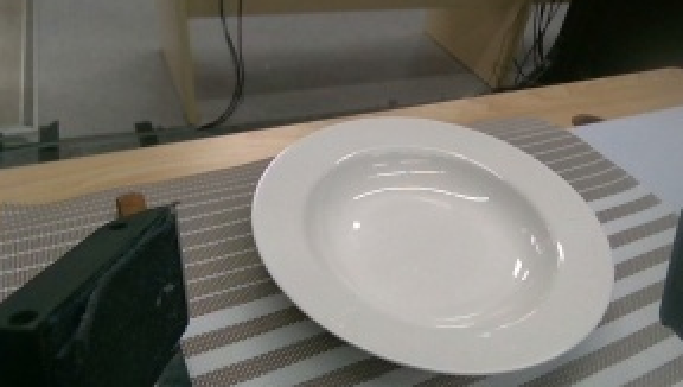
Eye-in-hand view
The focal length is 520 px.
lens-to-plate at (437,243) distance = 32.3 cm.
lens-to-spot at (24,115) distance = 160.4 cm.
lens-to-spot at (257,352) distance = 25.9 cm.
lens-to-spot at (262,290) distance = 29.1 cm.
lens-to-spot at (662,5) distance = 114.7 cm.
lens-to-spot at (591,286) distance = 27.2 cm.
